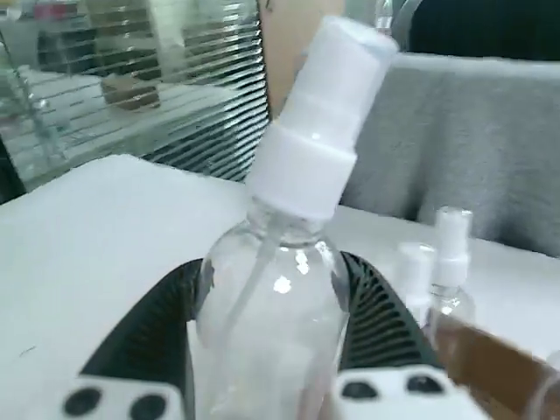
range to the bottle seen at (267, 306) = 102 mm
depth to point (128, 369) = 80 mm
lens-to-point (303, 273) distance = 102 mm
